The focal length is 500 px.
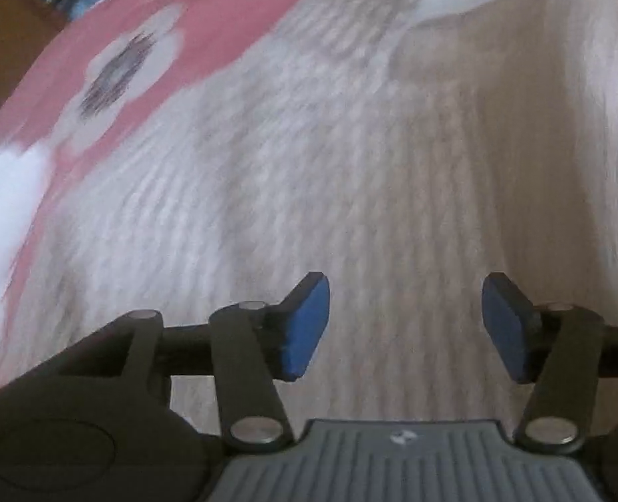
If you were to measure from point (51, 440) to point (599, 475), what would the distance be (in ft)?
0.223

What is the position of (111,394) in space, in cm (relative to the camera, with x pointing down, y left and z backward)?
(2.1, 2.9, -6.7)

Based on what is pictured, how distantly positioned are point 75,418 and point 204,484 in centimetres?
2.2

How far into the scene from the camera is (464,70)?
0.689ft

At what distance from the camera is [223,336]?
0.095 meters

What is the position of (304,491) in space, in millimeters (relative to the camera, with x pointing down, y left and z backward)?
(27, 2, -51)

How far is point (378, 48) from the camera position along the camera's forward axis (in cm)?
23.7

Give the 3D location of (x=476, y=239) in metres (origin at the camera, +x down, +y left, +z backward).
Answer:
(-0.004, -0.060, -0.174)

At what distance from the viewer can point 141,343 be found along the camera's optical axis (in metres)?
0.089

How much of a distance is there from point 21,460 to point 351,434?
0.044 meters

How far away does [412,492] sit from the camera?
0.161ft

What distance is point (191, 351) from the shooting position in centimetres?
9.6

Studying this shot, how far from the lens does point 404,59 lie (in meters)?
0.234

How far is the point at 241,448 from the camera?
0.060 meters

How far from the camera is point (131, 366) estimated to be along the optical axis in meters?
0.080

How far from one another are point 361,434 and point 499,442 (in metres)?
0.017
